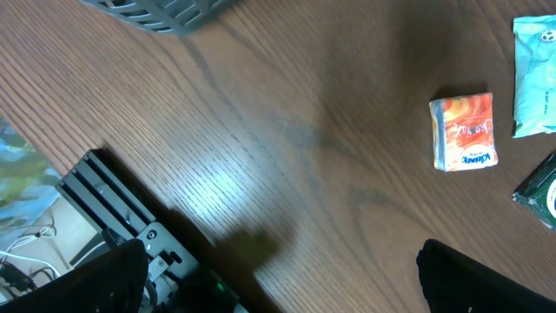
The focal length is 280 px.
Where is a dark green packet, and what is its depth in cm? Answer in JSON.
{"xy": [535, 191], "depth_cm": 28.7}
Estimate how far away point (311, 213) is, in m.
0.317
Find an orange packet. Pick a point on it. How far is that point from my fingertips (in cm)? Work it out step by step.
Where the fingertips would meet: at (277, 256), depth ≈ 9.5 cm
Orange packet: at (462, 114), depth ≈ 26.9 cm
Forward = object depth − fingertip depth = 26.9 − 9.5 = 17.4 cm
Right of the fingertips ≈ 17.6 cm
Down from the fingertips ≈ -7.5 cm
Straight-line distance = √(forward² + right² + down²) = √(17.4² + 17.6² + (-7.5)²) = 25.9 cm
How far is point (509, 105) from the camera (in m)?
0.298
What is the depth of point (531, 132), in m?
0.288
